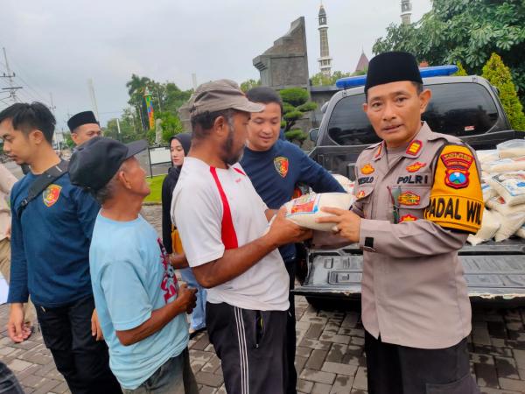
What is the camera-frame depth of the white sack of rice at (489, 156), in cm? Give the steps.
Opposite edges: (477, 157), (498, 154)
True span parallel to the image plane ~ 18.9 cm
Span in the image = sqrt((498 - 477)**2 + (157 - 154)**2) = 21 px
Focal length ~ 360 px
Distance from the camera = focal length * true span / span in the image = 360 * 18.9 / 21 = 324.0 cm
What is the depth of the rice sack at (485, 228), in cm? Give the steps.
Opposite edges: (494, 211), (473, 246)
True span parallel to the image plane ~ 27.0 cm
Span in the image = sqrt((494 - 473)**2 + (246 - 211)**2) = 41 px
Distance from the camera = focal length * true span / span in the image = 360 * 27.0 / 41 = 237.1 cm
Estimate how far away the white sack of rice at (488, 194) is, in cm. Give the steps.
Opposite edges: (487, 183), (487, 203)
True span parallel to the image plane ~ 15.5 cm
Span in the image = 203 - 183 = 20 px
Distance from the camera = focal length * true span / span in the image = 360 * 15.5 / 20 = 279.0 cm
